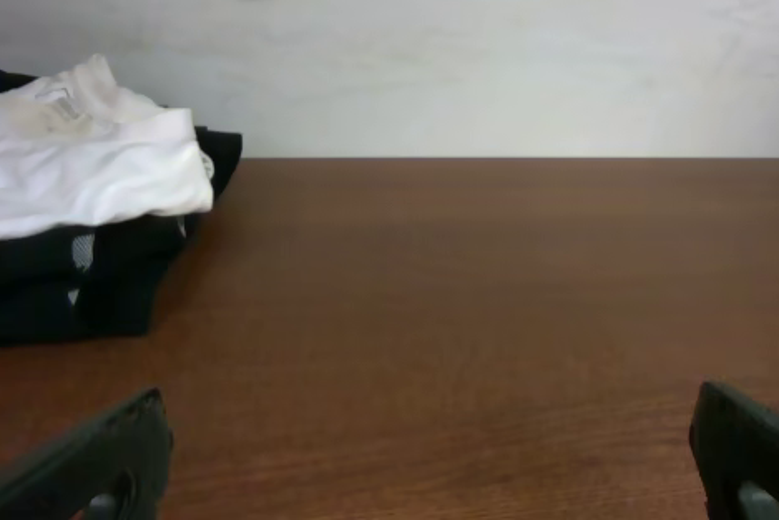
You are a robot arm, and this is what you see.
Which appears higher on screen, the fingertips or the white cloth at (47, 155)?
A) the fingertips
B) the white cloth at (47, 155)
B)
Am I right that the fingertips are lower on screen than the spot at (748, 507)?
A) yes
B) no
B)
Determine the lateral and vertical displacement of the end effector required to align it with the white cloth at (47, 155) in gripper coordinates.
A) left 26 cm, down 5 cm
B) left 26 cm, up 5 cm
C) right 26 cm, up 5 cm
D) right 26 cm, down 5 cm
A)
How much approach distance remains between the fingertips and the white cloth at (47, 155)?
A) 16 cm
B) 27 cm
B)
